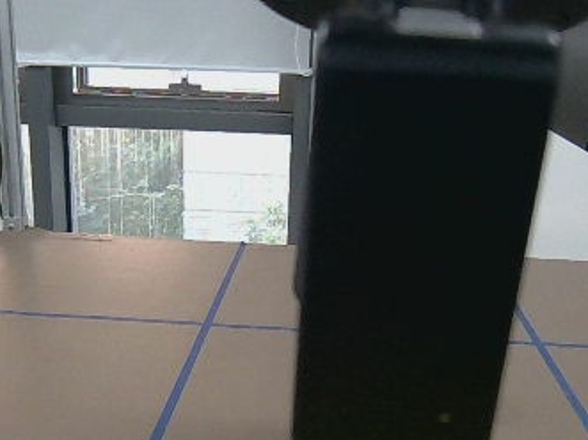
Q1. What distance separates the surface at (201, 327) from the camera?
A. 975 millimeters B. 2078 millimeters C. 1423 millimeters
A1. A

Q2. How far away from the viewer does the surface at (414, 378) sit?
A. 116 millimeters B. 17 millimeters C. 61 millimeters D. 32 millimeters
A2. A

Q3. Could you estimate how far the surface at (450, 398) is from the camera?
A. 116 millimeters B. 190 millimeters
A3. A

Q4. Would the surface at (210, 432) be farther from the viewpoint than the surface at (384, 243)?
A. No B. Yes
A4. B

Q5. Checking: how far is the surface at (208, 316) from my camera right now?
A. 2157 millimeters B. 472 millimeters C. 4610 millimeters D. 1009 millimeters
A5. D

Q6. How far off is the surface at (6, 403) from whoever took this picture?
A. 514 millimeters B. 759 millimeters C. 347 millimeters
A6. B

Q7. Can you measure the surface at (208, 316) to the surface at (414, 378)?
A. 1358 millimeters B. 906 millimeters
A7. B

